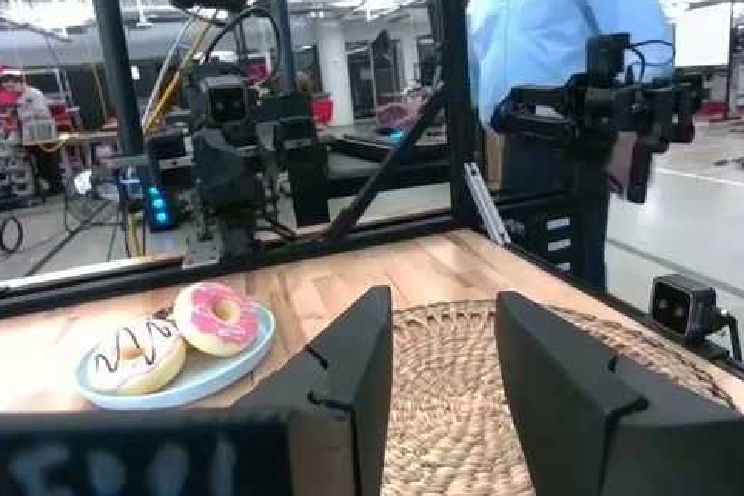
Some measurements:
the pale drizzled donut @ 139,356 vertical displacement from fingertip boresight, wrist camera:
down: 20 cm
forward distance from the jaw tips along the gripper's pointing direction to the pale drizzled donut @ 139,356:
27 cm
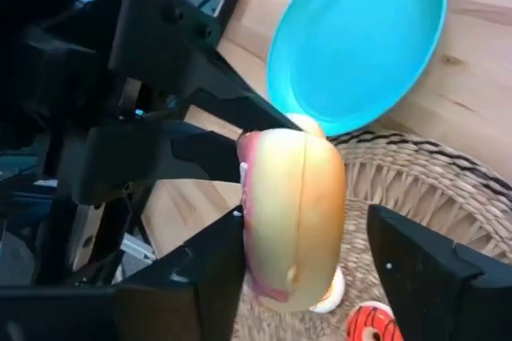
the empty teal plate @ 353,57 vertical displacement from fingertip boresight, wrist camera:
up: 5 cm
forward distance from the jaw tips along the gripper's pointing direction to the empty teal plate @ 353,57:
24 cm
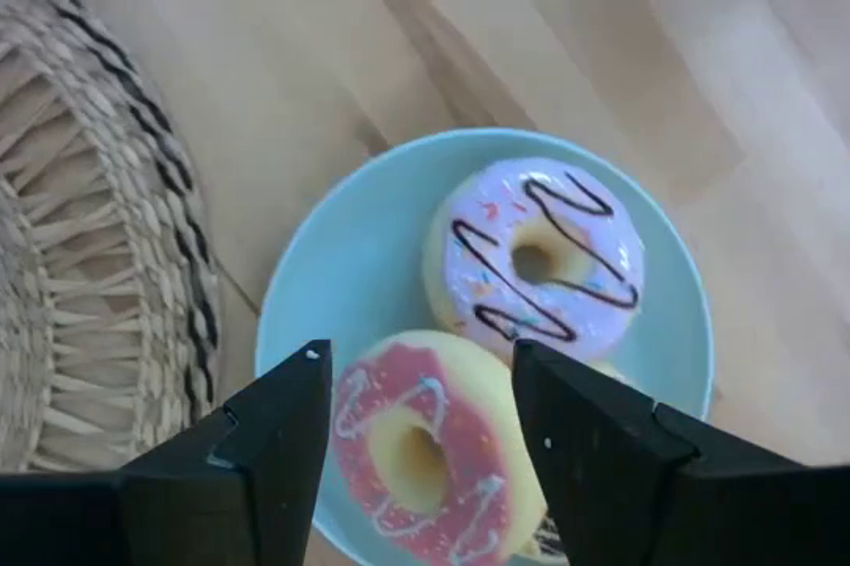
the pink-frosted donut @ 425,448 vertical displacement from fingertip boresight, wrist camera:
down: 6 cm
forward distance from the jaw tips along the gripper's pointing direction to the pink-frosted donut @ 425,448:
5 cm
